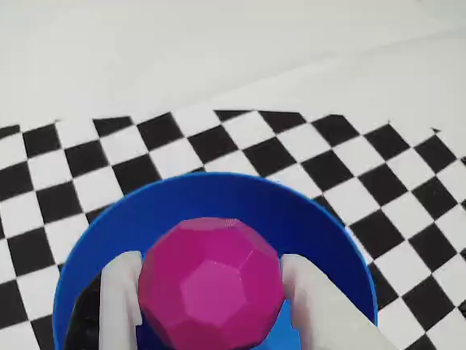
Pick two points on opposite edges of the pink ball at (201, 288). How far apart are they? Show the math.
Physical span ≈ 3.6 cm
Edges: (139, 288), (282, 288)
Apparent span = 282 − 139 = 143 px
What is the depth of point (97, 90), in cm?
23.6
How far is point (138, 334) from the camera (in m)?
0.158
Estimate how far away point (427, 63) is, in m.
0.259
